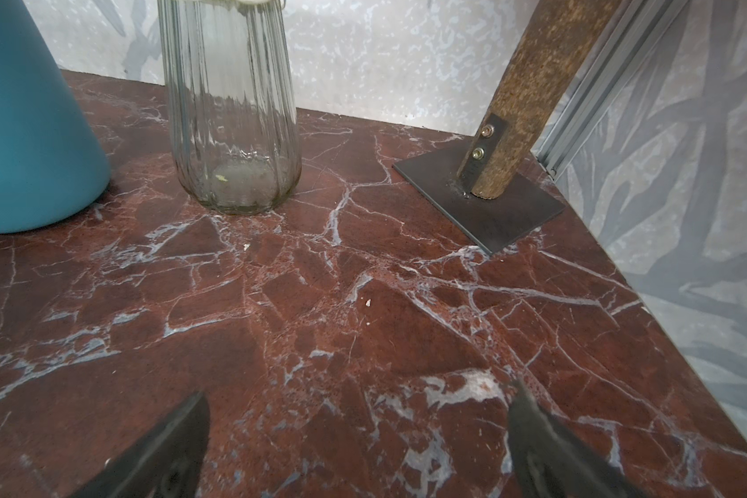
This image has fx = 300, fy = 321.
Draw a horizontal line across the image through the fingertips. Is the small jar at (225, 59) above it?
yes

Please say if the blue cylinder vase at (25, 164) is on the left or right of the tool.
left

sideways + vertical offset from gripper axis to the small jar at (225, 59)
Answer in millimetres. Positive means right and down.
(-81, -96)

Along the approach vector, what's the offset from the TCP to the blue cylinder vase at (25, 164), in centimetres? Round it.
12

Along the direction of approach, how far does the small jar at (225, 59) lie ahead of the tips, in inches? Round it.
6

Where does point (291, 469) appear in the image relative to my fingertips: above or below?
below

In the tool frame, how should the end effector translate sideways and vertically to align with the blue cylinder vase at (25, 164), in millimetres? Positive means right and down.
(-205, -42)

